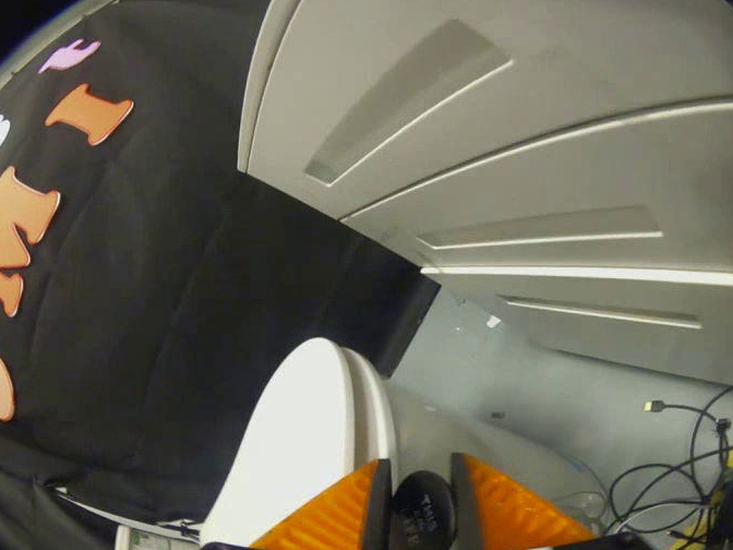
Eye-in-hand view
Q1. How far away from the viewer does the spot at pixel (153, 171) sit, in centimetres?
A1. 78.8 cm

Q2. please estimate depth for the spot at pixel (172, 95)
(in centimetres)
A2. 74.9 cm

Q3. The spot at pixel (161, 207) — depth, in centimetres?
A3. 82.0 cm

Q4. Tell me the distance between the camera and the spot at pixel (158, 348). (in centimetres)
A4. 87.1 cm

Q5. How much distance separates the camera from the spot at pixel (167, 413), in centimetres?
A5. 89.8 cm

